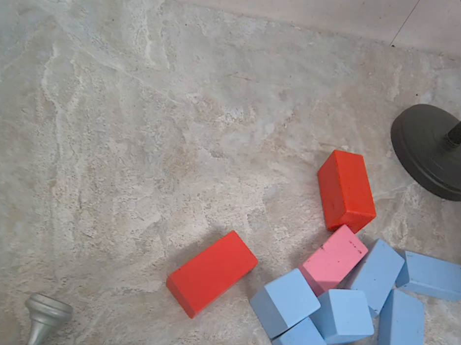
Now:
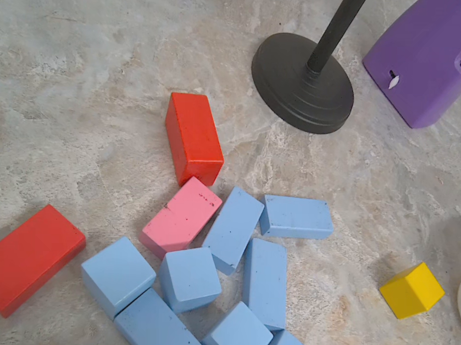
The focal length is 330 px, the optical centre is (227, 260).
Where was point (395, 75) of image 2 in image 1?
out of view
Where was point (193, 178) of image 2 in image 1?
[344, 226]
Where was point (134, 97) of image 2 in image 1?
[293, 148]
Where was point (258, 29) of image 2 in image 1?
[397, 98]
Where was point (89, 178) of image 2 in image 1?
[256, 212]
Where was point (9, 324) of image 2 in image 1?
[193, 323]
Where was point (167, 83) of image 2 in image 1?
[319, 139]
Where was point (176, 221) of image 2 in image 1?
[330, 262]
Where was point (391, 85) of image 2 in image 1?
out of view
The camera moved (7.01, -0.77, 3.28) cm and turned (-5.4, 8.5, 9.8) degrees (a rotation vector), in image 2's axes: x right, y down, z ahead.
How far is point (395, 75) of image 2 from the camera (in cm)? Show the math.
In image 1: out of view, so can't triangulate
Estimated depth: about 37.0 cm
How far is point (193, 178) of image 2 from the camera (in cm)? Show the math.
In image 1: (344, 226)
Lens distortion: small, but non-square pixels can throw off triangulation
Estimated depth: about 23.5 cm
